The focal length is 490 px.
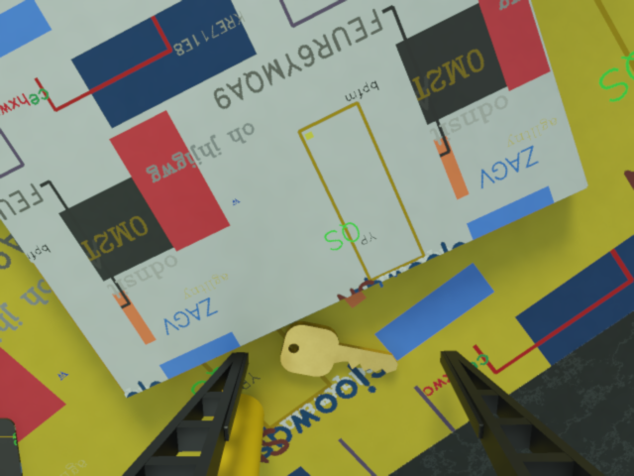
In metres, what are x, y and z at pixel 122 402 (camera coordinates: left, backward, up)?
(0.072, -0.183, -0.061)

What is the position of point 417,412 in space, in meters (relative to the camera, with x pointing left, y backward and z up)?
(-0.039, -0.191, -0.067)

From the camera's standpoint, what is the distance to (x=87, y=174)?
0.486 feet

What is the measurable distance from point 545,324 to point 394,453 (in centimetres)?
7.7

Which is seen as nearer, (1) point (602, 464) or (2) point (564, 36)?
(2) point (564, 36)

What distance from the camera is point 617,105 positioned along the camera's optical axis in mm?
160

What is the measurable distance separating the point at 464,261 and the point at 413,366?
0.044 meters

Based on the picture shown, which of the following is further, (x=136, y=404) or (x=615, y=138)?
(x=136, y=404)

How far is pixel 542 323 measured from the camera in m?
0.182

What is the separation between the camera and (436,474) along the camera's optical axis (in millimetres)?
1127

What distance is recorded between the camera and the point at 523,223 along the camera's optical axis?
0.170 meters

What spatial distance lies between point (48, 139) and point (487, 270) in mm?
148

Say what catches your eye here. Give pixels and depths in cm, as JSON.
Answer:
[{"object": "cylinder", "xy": [244, 440], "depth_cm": 16.1}, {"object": "key", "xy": [327, 351], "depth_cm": 17.8}]

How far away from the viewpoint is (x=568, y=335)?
0.184 meters

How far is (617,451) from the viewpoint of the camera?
113.2cm

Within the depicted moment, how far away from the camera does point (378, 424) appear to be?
0.629ft

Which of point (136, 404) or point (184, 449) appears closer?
point (184, 449)

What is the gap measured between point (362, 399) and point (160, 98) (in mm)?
128
